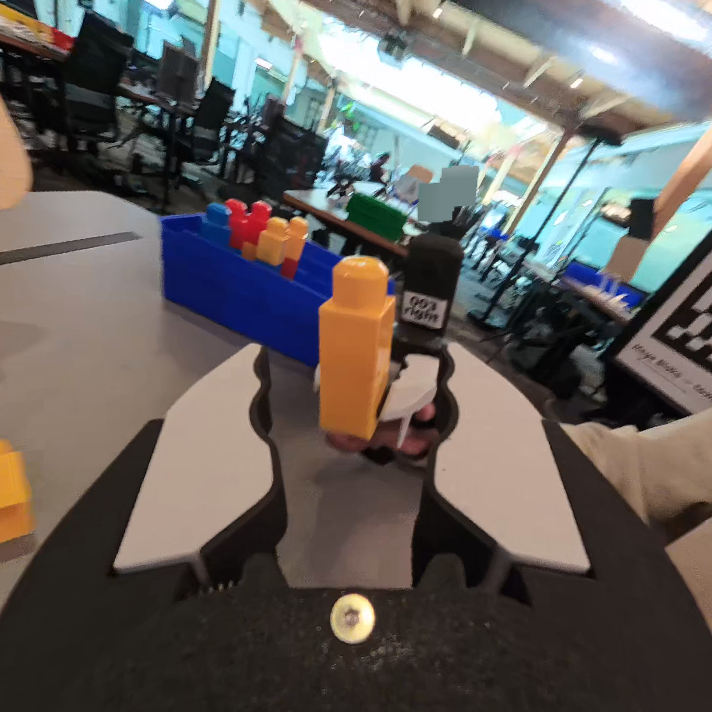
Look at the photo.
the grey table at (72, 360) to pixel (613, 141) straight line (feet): 14.0
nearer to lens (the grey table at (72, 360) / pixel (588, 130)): grey table at (72, 360)
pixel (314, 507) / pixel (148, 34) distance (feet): 21.8
